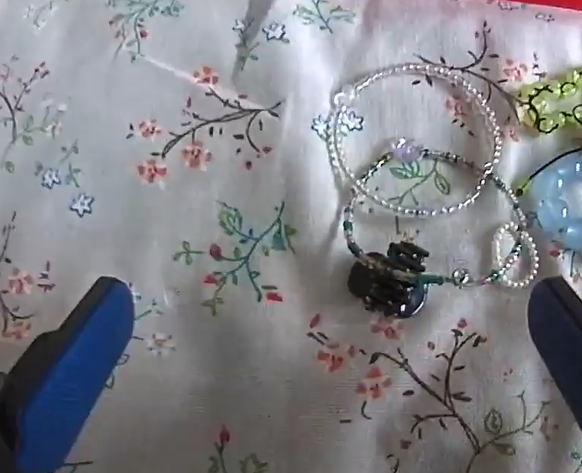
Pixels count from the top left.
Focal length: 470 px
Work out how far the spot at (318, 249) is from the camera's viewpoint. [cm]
The spot at (318, 249) sits about 15.4 cm away.
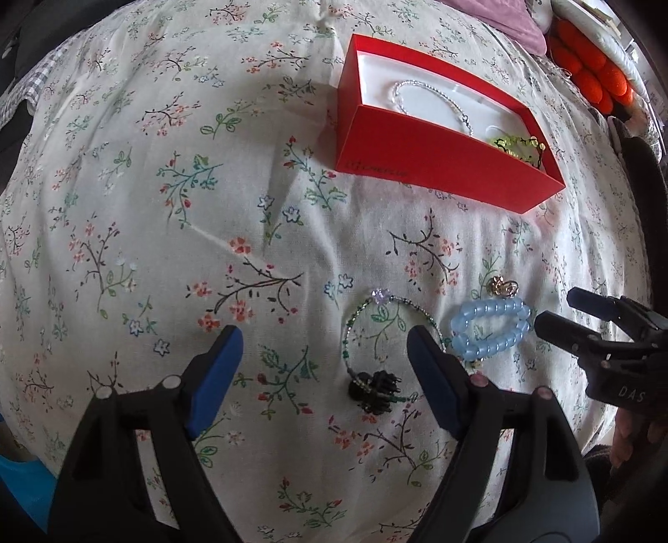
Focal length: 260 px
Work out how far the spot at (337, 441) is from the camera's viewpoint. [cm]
The spot at (337, 441) sits about 11.2 cm away.
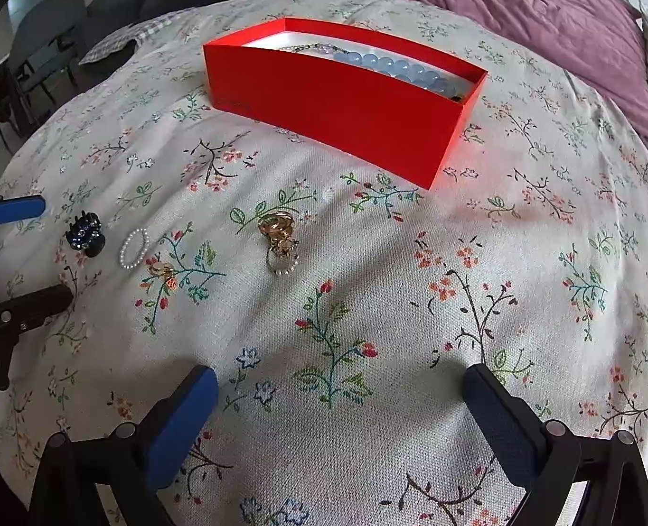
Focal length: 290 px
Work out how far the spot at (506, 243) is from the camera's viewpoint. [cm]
The spot at (506, 243) sits about 12.6 cm away.
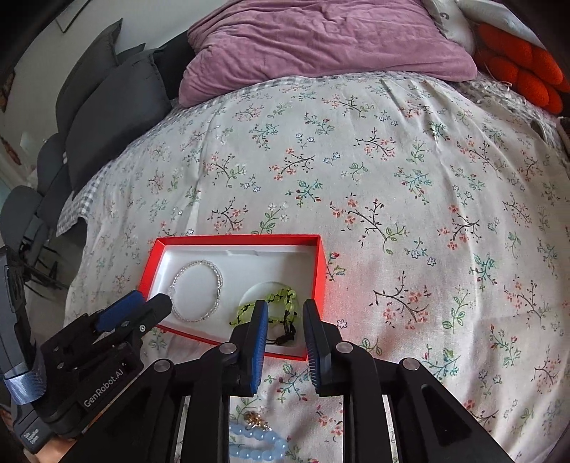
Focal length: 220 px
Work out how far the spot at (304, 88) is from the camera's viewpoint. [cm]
The spot at (304, 88) sits about 31.9 cm away.
